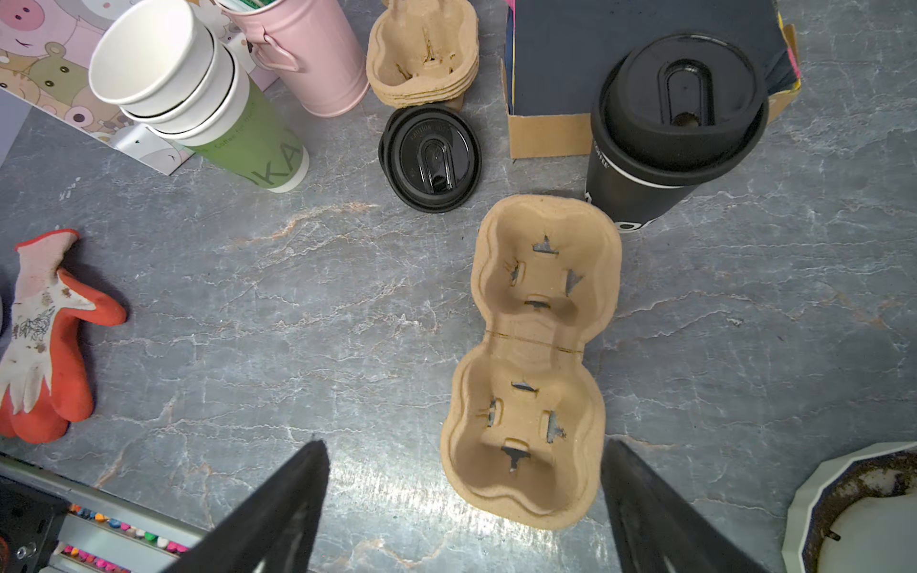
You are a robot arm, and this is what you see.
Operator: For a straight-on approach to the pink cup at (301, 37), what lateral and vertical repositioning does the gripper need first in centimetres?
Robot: Left by 14.5 centimetres; up by 14.0 centimetres.
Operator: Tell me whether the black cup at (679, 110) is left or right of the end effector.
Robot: Right.
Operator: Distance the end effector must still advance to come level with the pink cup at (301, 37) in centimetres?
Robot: Approx. 28.0 centimetres.
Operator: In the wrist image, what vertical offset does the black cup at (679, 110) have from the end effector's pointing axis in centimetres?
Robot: Up by 8.6 centimetres.
